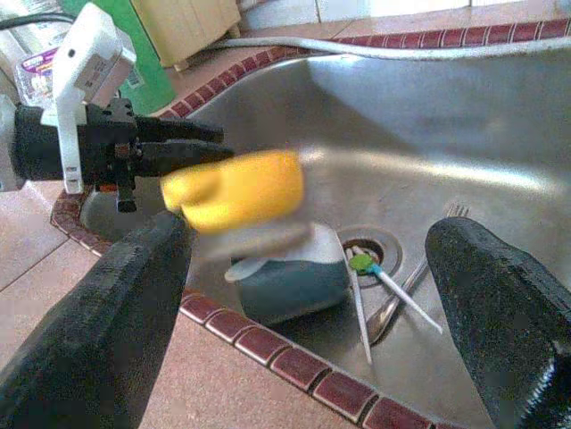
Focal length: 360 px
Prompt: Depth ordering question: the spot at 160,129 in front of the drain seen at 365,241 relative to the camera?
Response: Yes.

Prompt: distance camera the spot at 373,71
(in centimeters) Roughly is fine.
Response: 38

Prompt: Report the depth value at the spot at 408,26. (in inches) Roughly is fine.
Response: 15

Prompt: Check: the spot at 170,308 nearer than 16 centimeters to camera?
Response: Yes.

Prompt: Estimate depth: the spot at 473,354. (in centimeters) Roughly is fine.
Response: 8

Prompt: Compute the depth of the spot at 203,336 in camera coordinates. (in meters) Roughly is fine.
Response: 0.16

